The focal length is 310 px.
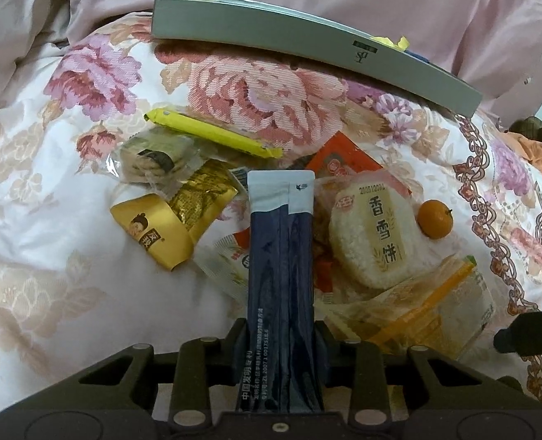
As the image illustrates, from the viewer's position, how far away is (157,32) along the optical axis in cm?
21.1

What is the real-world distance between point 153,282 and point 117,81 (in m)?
0.201

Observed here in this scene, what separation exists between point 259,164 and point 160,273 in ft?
0.368

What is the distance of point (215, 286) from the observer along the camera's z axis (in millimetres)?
171

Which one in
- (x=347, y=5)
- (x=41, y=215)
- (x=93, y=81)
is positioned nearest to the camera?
(x=41, y=215)

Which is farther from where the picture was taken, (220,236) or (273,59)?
(273,59)

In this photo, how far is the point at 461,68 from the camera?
0.566m

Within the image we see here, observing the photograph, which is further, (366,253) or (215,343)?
(366,253)

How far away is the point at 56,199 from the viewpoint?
17.9cm

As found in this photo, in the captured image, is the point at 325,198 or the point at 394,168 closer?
the point at 325,198

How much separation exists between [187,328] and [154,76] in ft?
0.731

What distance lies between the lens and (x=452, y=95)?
0.270m

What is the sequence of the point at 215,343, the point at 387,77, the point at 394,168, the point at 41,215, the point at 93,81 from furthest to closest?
the point at 394,168 > the point at 387,77 > the point at 93,81 > the point at 41,215 > the point at 215,343

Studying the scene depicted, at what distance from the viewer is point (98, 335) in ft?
0.421

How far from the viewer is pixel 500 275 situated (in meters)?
0.250

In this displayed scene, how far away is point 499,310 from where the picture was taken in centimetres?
21.9

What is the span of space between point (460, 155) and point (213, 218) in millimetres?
289

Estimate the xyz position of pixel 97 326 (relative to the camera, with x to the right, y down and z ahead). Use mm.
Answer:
(-89, 51, 131)

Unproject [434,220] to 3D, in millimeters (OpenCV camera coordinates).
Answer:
(146, -3, 248)

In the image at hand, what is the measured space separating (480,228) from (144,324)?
34.1cm

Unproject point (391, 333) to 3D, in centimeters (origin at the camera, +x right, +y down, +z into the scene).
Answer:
(5.6, 5.2, 12.9)

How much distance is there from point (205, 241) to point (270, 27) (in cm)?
18.0

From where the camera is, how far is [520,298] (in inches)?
9.35
